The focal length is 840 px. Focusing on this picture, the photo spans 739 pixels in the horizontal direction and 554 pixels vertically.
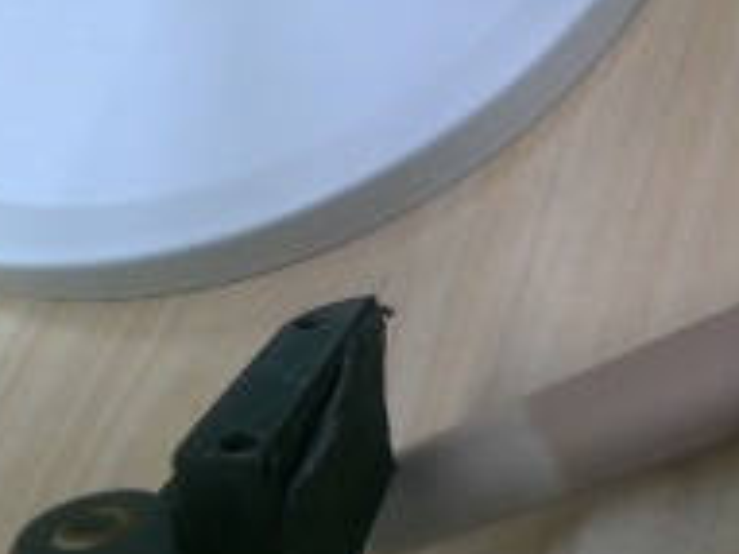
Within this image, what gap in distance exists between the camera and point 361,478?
0.089 meters

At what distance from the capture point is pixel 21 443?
0.486 feet

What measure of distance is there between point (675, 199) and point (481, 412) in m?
0.045

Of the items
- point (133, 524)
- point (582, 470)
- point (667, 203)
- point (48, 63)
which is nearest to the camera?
point (133, 524)

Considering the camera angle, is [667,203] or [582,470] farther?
[667,203]

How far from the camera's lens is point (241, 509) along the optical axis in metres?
0.069

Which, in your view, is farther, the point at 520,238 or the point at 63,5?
the point at 63,5

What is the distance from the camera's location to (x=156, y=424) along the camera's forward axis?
0.462 ft

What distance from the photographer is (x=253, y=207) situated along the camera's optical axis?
0.138 meters

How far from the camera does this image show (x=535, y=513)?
115mm

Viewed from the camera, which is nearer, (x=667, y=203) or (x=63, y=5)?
(x=667, y=203)

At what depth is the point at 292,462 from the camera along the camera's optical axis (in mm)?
73

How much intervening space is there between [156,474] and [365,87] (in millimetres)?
70

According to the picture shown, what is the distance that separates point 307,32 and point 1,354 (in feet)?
0.247

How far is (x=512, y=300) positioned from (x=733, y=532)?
4.7 cm

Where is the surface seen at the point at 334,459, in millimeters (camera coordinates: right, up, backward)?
(-3, -17, -80)

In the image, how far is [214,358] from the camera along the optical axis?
5.61 inches

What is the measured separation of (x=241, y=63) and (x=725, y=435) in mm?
102

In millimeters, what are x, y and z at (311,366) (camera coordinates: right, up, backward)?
(-5, -9, -82)

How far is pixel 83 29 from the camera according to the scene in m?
0.169

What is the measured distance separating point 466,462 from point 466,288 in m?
0.043

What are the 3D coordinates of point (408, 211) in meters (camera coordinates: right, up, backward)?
(0.007, 0.011, -0.141)

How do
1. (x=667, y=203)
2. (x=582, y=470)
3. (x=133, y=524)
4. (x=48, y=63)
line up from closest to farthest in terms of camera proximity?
(x=133, y=524) → (x=582, y=470) → (x=667, y=203) → (x=48, y=63)
